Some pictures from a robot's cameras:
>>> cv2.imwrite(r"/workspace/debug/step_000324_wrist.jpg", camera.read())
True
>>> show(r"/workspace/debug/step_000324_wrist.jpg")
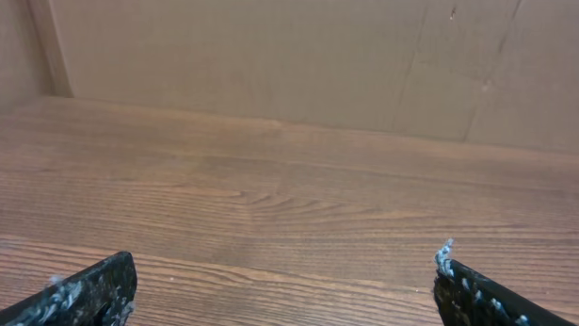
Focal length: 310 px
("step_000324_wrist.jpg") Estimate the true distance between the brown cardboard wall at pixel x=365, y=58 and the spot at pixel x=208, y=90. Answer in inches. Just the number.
12
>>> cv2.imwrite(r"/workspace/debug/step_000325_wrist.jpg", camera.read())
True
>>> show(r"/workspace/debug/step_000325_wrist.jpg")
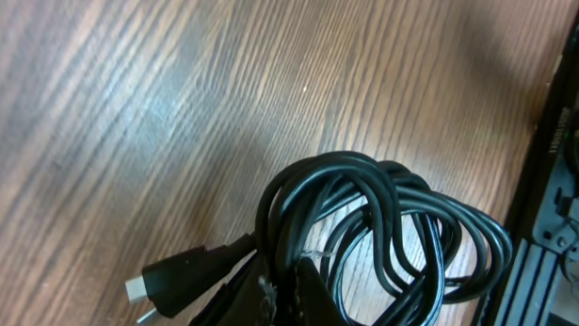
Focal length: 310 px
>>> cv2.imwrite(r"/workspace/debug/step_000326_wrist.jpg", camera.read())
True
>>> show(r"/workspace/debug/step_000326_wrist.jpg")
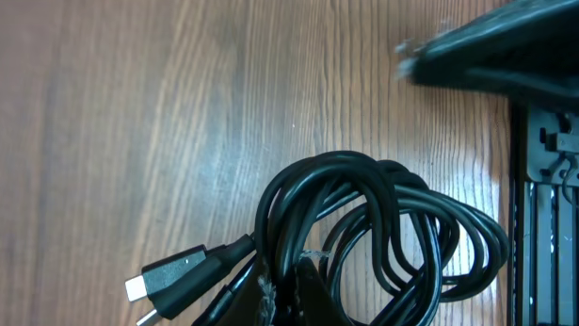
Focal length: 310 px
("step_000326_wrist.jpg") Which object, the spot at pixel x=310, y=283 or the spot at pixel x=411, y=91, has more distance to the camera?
spot at pixel x=411, y=91
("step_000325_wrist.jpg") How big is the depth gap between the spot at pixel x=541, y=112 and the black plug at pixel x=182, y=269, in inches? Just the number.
7
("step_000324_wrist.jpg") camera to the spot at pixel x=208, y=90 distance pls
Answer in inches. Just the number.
24
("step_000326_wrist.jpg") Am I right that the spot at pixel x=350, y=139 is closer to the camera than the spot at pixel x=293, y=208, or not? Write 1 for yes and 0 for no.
0
